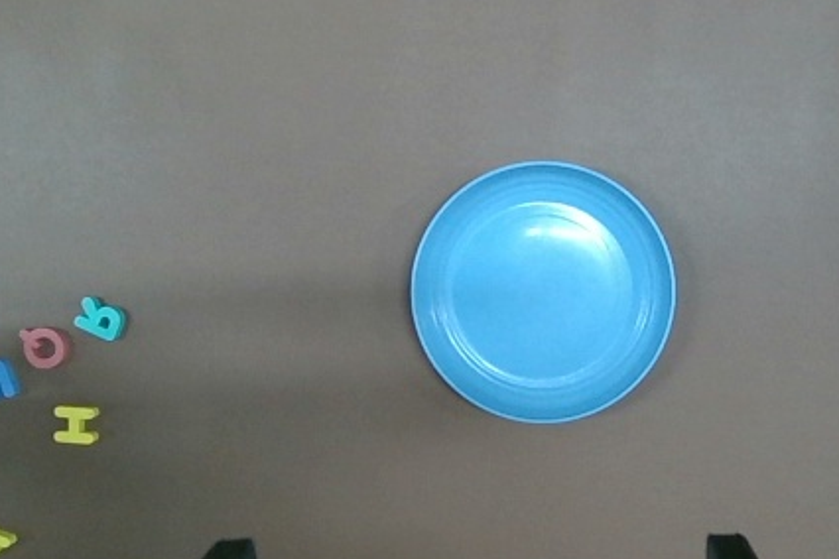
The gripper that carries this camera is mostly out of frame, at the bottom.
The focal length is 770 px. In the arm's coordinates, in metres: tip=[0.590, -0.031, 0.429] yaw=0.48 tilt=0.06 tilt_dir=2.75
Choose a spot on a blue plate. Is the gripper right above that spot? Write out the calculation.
Blue plate: at (544, 270)
Where the gripper would land: (535, 306)
Gap right in the picture ≈ 0.007 m
Gap up in the picture ≈ 0.028 m
Picture right, in the arm's axes = (cos(yaw), sin(yaw)) = (cos(0.48), sin(0.48)) = (0.887, 0.462)
Picture up, in the arm's axes = (-sin(yaw), cos(yaw)) = (-0.462, 0.887)
Move = gap right · picture right + gap up · picture up = 0.007 · (0.887, 0.462) + 0.028 · (-0.462, 0.887) = (-0.007, 0.028) m
New position = tip + move = (0.590, -0.031) + (-0.007, 0.028) = (0.583, -0.003) m
Length of the move = √((-0.007)² + 0.028²) = 0.029 m
Lined up (within 0.02 m)? 0.029 ≥ 0.02, so no
